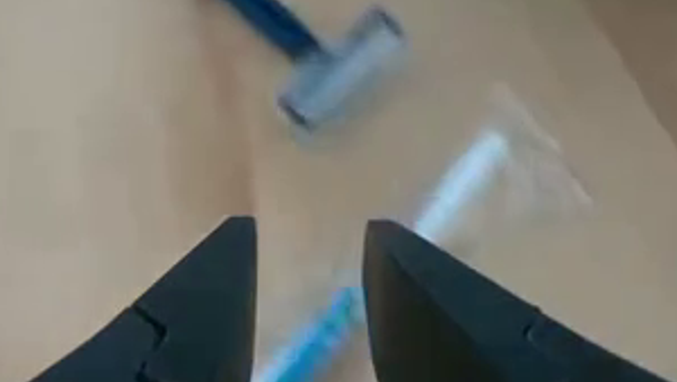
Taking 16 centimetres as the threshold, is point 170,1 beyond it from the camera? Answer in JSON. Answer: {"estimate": true}
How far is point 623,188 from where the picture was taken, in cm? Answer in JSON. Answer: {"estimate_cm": 19.2}
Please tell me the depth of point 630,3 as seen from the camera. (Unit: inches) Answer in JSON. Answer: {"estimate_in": 8.9}
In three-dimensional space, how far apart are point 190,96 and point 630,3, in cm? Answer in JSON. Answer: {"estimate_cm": 13.5}
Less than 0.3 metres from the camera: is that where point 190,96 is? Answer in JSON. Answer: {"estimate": true}
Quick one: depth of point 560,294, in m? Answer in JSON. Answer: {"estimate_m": 0.178}
